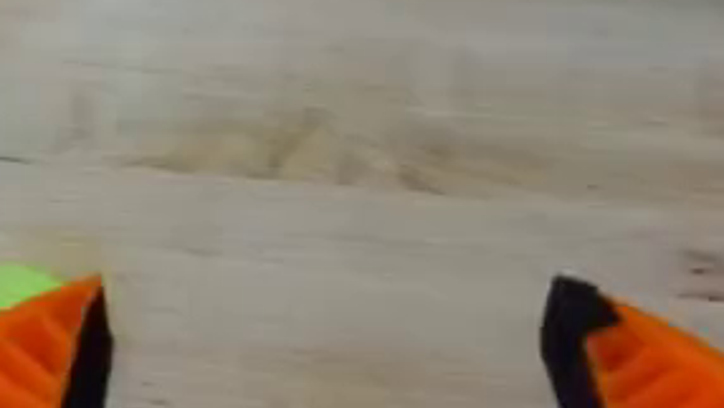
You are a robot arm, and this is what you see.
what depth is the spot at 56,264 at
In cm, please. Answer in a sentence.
The camera is separated from the spot at 56,264 by 45.8 cm.

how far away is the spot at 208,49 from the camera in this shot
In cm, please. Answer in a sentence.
The spot at 208,49 lies at roughly 51.9 cm from the camera.

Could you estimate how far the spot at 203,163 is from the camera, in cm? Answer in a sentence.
Relative to the camera, the spot at 203,163 sits at a depth of 48.4 cm.

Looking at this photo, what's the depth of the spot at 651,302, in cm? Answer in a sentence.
In this image, the depth of the spot at 651,302 is roughly 44.4 cm.

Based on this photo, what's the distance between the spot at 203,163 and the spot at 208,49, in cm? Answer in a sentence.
The segment joining the spot at 203,163 and the spot at 208,49 has a length of 7.3 cm.

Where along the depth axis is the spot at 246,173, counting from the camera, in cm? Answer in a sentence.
In camera coordinates, the spot at 246,173 has a depth of 48.1 cm.

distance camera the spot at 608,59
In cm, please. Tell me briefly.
The depth of the spot at 608,59 is 51.0 cm.

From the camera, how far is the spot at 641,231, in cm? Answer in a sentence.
From the viewpoint of this photo, the spot at 641,231 is 46.1 cm away.

